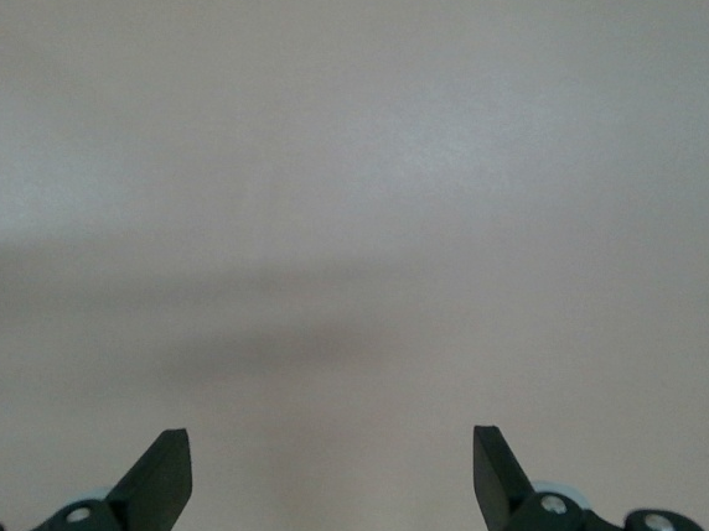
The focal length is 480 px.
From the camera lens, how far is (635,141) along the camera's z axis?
22.64 inches

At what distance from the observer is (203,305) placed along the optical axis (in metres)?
0.637

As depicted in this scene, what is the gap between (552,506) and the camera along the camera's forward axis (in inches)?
4.03

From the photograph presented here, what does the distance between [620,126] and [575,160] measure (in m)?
0.066

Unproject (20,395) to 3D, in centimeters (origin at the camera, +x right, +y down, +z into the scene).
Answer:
(-46.4, 18.1, 67.1)

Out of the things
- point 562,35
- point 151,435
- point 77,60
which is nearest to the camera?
point 562,35

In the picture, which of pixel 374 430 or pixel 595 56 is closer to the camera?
pixel 595 56

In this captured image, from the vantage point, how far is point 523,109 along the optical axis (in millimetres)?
578

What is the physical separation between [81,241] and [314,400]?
37.3 centimetres

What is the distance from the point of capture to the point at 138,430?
66.7 cm

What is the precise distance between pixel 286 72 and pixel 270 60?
0.025 metres

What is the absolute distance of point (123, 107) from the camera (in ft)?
1.990

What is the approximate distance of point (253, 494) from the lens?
2.199 ft

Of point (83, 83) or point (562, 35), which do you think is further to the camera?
point (83, 83)

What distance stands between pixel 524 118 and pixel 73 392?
2.296ft

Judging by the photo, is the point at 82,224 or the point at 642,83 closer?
the point at 642,83

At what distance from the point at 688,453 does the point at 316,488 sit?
0.501 metres

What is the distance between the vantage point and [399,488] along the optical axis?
657mm

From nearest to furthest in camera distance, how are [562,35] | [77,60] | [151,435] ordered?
[562,35], [77,60], [151,435]

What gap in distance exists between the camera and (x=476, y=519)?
657mm

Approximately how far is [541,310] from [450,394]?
0.161m

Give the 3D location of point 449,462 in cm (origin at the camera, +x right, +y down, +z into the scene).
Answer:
(12.9, 26.7, 64.7)

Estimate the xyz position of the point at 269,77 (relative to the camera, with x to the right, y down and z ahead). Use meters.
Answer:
(-0.105, -0.233, 0.591)
